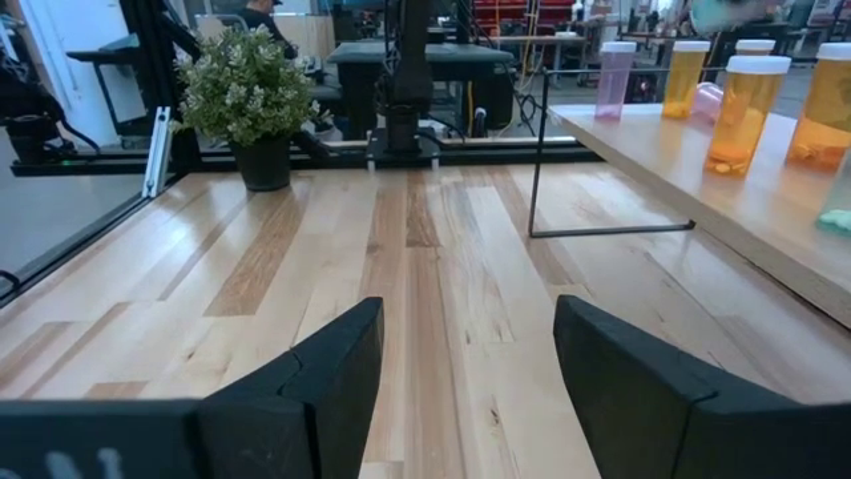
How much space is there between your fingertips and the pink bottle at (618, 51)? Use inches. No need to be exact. 13 in
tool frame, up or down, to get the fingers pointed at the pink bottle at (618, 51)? up
